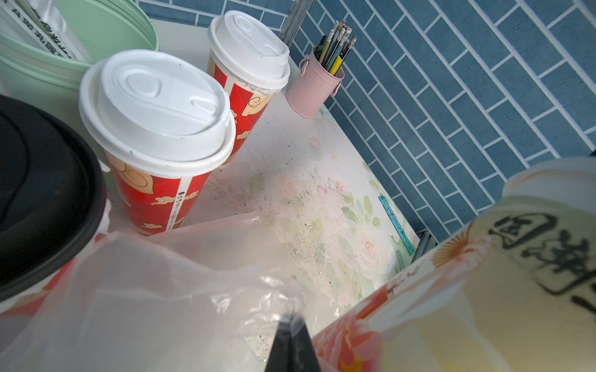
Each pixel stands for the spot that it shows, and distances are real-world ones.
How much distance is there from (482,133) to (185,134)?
2.022 ft

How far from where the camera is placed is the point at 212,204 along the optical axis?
0.308 meters

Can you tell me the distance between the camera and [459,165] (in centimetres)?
52.4

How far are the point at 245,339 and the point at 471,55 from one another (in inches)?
25.63

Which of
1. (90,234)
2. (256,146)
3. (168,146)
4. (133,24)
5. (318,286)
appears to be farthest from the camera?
(256,146)

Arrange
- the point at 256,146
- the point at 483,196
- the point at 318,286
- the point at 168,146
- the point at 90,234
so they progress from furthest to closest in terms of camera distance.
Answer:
the point at 483,196, the point at 256,146, the point at 318,286, the point at 168,146, the point at 90,234

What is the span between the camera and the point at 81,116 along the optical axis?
0.382ft

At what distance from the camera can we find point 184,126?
0.126m

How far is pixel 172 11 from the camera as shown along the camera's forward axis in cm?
44.6

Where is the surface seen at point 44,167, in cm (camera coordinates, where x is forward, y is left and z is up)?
(8.5, 10.1, 1.3)

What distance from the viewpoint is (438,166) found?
0.554 m

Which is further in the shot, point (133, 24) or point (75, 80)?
point (133, 24)

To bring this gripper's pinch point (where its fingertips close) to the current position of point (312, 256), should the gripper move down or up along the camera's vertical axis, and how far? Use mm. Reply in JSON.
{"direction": "down", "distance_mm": 44}

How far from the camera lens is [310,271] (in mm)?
353

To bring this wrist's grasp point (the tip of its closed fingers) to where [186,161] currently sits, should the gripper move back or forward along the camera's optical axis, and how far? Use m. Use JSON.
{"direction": "forward", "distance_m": 0.041}

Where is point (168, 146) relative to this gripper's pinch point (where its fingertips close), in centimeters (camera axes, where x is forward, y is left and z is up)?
(2.8, 7.2, 7.9)

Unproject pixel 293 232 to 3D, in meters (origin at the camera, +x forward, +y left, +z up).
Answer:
(0.367, -0.005, -0.056)

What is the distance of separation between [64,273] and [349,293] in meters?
0.373

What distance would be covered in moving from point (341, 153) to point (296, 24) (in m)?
0.417

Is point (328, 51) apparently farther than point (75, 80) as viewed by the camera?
Yes

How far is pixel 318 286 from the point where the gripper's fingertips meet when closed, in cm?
27.2

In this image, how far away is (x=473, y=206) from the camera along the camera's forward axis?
0.543 meters

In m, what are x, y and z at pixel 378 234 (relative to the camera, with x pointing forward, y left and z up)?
(0.502, -0.210, -0.081)

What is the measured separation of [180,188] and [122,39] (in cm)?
16.2

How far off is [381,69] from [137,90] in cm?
60.8

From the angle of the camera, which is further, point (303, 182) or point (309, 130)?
point (309, 130)

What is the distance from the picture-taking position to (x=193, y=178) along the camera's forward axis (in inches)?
6.00
